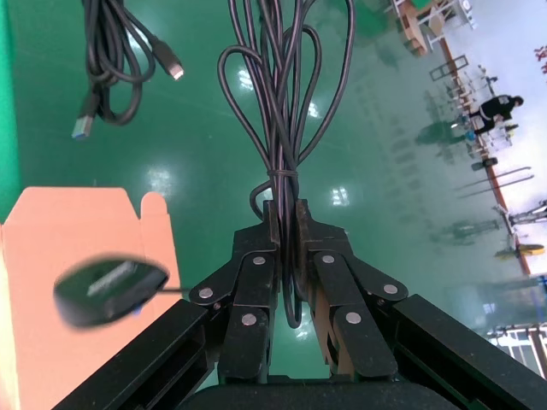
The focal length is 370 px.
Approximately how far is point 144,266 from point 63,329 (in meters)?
0.127

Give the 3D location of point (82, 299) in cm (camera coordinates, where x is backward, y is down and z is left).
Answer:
(-45.1, 11.7, 23.6)

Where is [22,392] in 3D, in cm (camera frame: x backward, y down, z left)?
(-38.7, 20.2, 27.0)

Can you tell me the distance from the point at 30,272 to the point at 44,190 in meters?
0.103

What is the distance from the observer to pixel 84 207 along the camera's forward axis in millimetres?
483

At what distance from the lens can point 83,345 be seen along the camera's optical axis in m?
0.441

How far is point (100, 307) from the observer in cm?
46.3

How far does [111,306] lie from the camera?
0.473 metres

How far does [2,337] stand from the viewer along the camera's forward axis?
1.345ft

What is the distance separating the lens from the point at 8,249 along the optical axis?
41.2cm

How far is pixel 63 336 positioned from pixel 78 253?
10.0cm

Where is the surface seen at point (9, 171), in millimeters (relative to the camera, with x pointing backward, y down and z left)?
(-493, -46, 358)

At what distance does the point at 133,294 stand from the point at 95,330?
65mm

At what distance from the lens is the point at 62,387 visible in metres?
0.414

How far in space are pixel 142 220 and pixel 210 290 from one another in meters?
0.466

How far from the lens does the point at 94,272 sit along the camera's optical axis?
0.469 m

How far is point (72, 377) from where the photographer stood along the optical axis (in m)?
0.424
